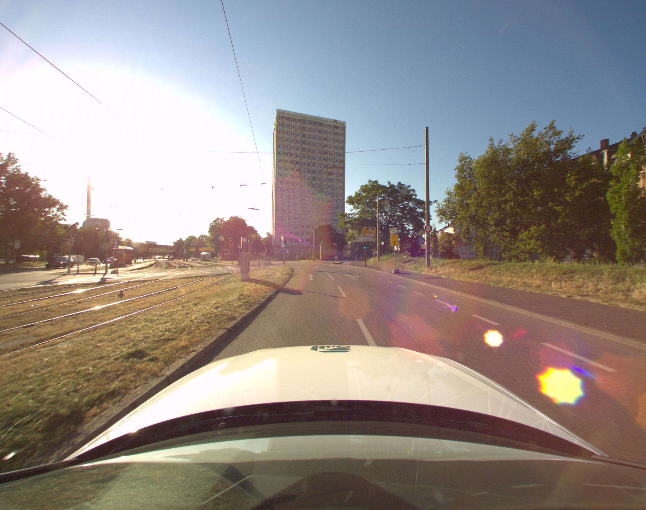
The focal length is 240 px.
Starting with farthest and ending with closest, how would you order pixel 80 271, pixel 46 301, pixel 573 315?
pixel 80 271 → pixel 46 301 → pixel 573 315

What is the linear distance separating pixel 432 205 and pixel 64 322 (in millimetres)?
55271

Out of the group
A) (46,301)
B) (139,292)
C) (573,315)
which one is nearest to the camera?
(573,315)

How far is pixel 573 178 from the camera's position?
53.8ft

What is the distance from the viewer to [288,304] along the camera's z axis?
24.8 feet

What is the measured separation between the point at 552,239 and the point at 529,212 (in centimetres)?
398

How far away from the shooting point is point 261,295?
28.0 feet

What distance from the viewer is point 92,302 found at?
7.88 metres

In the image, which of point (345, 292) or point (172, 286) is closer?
point (345, 292)

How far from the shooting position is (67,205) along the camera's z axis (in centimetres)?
4623

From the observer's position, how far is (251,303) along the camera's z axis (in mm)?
7174

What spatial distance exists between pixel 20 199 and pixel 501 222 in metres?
67.4

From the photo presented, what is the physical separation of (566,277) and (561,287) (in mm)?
1041

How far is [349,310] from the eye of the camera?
6.66 meters

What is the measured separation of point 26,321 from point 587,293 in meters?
15.2

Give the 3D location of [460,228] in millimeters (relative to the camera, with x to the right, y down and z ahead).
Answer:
(13952, -2613, 25426)

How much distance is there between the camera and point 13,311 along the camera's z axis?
6.47 metres

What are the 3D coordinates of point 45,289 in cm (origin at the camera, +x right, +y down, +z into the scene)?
(-1250, 159, 1071)

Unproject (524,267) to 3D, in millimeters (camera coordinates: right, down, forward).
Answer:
(9333, 641, 11478)

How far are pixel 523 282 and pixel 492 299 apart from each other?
3927mm

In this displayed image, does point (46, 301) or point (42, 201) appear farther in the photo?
point (42, 201)

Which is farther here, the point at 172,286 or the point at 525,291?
the point at 172,286

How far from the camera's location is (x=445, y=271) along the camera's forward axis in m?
16.0
